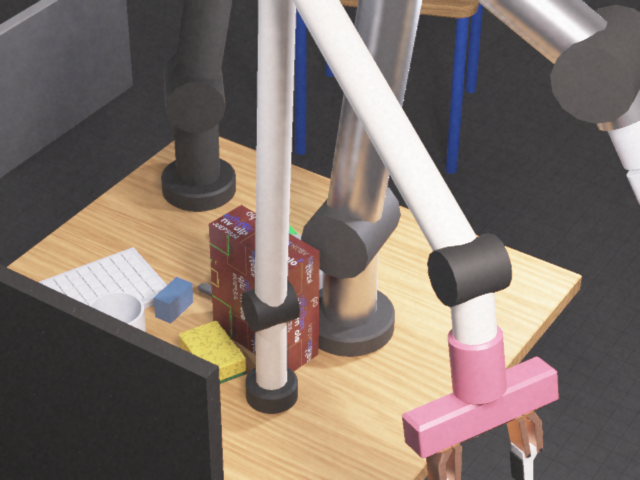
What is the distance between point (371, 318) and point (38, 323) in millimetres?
786

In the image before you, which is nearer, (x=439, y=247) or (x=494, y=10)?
(x=439, y=247)

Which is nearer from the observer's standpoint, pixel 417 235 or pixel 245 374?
pixel 245 374

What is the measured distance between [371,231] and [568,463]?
1.068 metres

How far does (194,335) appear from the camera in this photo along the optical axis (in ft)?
7.075

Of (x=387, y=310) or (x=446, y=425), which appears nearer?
(x=446, y=425)

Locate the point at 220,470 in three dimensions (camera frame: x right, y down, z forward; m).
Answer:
(-0.096, 0.223, 1.461)

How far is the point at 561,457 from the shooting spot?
294.6 cm

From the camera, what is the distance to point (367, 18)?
6.081 feet

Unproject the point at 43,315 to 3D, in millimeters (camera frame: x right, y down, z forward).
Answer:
(-269, 73, 1466)

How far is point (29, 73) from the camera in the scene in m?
3.626

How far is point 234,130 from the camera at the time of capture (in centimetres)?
384.9

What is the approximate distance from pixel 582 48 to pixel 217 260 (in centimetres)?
64.2

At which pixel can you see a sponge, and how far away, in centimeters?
(215, 349), 213.3 centimeters

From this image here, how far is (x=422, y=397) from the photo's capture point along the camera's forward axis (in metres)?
2.106

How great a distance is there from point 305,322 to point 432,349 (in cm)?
20.3

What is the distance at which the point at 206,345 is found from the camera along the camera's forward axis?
2.140m

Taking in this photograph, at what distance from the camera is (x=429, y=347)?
7.182 feet
